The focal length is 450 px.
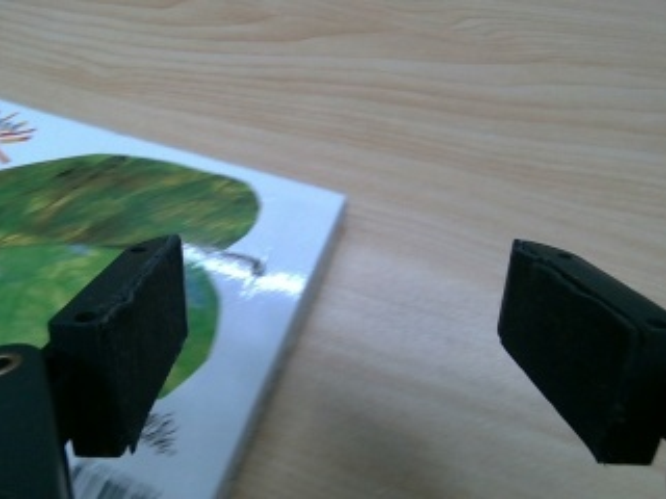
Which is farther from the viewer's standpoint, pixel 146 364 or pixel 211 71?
pixel 211 71

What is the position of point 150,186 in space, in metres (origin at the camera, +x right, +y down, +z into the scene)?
(-0.065, -0.023, 0.157)

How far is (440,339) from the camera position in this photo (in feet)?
0.481

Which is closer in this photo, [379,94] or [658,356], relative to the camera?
[658,356]

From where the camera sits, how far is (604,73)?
21.9cm

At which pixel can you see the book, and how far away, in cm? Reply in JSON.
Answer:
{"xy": [21, 240], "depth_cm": 14.5}

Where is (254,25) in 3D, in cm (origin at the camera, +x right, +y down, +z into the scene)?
(-4.1, -11.7, 23.3)

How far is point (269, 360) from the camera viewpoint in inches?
5.04

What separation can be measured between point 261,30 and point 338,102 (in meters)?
0.068

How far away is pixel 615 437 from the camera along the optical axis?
71 mm

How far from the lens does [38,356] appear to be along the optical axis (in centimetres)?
6.0

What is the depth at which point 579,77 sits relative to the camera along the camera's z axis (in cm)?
21.7

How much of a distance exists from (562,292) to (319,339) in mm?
81

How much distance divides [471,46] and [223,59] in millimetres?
122

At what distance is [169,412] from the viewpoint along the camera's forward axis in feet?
0.389

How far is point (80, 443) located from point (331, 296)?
0.314 feet

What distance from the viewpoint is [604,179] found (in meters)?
0.184

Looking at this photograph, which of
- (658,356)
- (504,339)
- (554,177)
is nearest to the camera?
(658,356)
